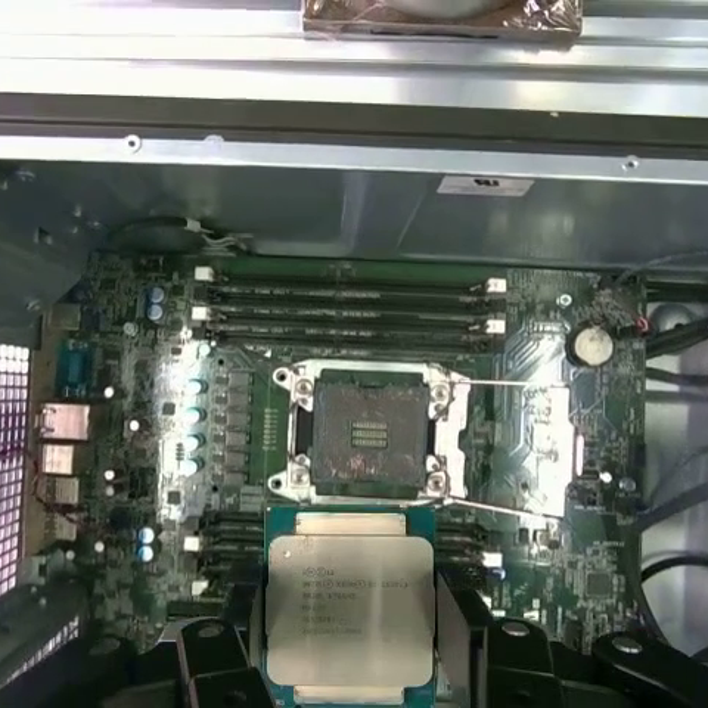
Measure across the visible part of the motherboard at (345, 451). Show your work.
Physical size: about 30.3 cm
Edge pixels: (40, 450), (642, 452)
Size in the image = sqrt((642 - 40)^2 + (452 - 450)^2) = 602 px
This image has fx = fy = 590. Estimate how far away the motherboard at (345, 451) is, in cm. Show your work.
Depth = focal length * physical size / size in the image = 590 * 30.3 / 602 = 29.7 cm
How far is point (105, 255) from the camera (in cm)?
31.6
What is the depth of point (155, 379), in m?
0.312
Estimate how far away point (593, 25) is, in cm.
33.8
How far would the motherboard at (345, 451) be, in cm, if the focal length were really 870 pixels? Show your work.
Depth = focal length * physical size / size in the image = 870 * 30.3 / 602 = 43.8 cm
